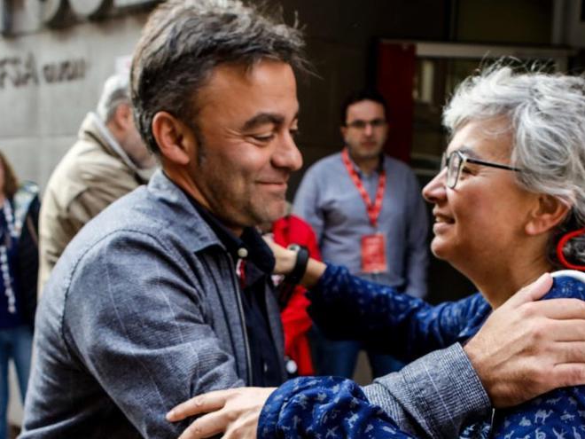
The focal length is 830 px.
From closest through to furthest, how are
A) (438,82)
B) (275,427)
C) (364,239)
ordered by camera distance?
(275,427) → (364,239) → (438,82)

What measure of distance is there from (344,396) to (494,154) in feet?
2.34

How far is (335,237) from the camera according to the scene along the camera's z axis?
4.76m

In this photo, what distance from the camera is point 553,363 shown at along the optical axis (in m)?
1.36

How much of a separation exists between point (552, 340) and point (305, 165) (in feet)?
13.0

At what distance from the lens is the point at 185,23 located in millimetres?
1732

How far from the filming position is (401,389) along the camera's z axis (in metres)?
1.42

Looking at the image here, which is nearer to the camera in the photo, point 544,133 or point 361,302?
point 544,133

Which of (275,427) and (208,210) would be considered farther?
(208,210)

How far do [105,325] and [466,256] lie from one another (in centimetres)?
82

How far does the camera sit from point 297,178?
5256mm

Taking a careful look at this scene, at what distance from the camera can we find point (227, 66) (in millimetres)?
1716

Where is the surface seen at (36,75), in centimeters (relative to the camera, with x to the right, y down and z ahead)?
(-192, -108, 627)

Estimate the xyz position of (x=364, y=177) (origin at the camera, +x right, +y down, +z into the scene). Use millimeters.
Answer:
(428, -247, 4887)

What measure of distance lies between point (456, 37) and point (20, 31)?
129 inches

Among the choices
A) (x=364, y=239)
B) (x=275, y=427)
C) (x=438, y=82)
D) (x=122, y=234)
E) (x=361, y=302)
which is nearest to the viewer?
(x=275, y=427)

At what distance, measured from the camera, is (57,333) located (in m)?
1.64

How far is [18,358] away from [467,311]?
3499mm

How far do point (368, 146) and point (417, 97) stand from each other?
1081 millimetres

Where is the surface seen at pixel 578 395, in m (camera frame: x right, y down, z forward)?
(0.48, 0.30, 1.37)

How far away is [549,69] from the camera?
5.13m

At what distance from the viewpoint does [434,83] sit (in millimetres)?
5729

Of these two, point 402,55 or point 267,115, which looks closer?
point 267,115
